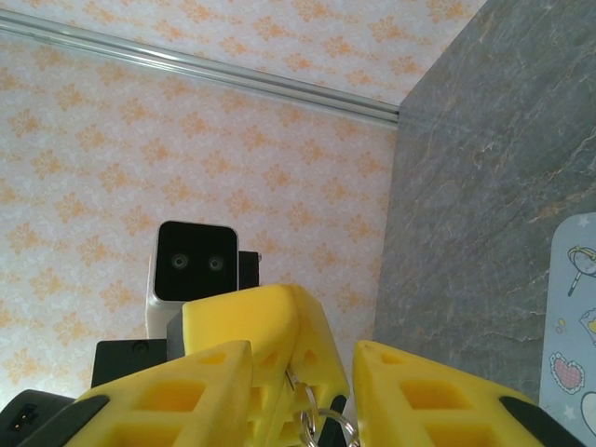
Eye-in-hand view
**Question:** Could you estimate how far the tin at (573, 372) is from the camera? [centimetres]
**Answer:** about 17.2 centimetres

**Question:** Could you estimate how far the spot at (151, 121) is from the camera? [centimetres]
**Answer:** about 72.1 centimetres

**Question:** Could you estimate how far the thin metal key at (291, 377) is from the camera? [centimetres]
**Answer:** about 9.9 centimetres

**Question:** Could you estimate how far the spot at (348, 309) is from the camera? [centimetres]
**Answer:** about 72.1 centimetres

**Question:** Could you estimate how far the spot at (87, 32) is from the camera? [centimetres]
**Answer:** about 70.6 centimetres

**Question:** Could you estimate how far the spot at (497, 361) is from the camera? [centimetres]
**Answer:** about 32.5 centimetres

